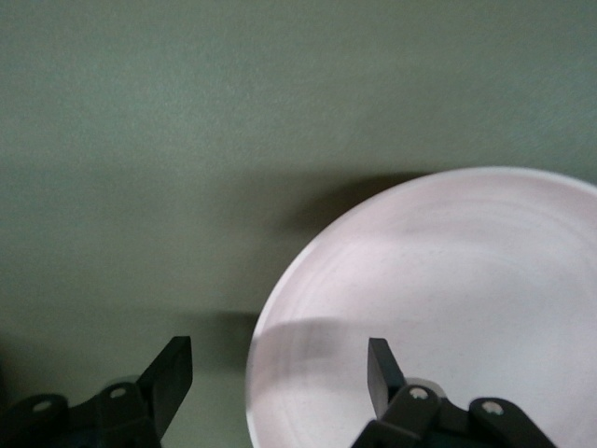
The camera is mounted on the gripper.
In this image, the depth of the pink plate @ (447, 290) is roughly 7 in.
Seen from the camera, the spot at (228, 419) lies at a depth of 8 in.
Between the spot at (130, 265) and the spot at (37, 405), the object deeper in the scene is the spot at (130, 265).
